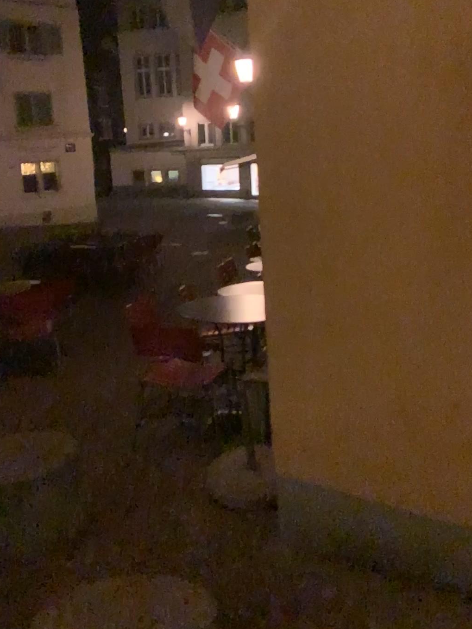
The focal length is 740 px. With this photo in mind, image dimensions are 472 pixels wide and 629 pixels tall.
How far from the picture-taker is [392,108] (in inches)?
90.0

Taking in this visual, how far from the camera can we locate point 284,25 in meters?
2.43

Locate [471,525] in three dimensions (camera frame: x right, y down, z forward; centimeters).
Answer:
(78, 69, 248)

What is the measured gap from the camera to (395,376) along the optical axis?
2.52m

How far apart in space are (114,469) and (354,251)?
223 cm

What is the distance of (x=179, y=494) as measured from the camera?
3753 mm

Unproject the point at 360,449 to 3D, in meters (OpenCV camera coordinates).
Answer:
(0.45, 0.48, 2.68)

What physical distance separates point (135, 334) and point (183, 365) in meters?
0.31

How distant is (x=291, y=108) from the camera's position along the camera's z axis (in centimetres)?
250

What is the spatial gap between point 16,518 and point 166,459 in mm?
1269

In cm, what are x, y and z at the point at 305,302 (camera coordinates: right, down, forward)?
(25, -4, 265)

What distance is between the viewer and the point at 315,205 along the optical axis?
8.31 ft

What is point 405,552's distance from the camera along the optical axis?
2661 millimetres

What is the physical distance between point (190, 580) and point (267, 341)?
971mm

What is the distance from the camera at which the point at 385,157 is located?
2341 mm

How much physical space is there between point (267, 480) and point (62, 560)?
3.12 ft

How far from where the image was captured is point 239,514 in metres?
3.43
